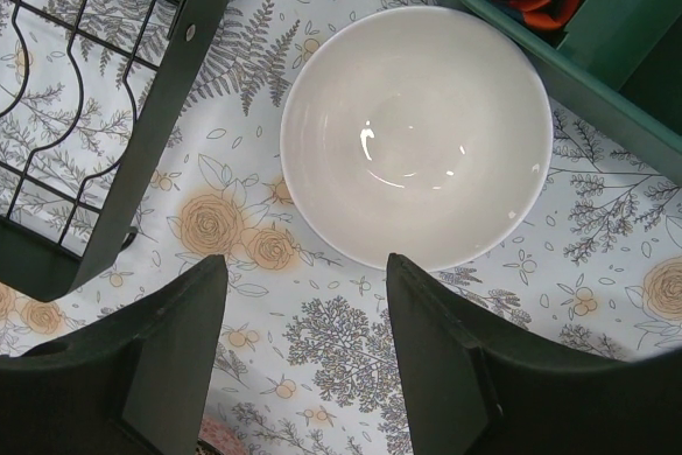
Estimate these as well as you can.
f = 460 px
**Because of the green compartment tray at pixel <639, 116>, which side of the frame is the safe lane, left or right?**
left

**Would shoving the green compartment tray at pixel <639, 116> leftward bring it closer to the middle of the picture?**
yes

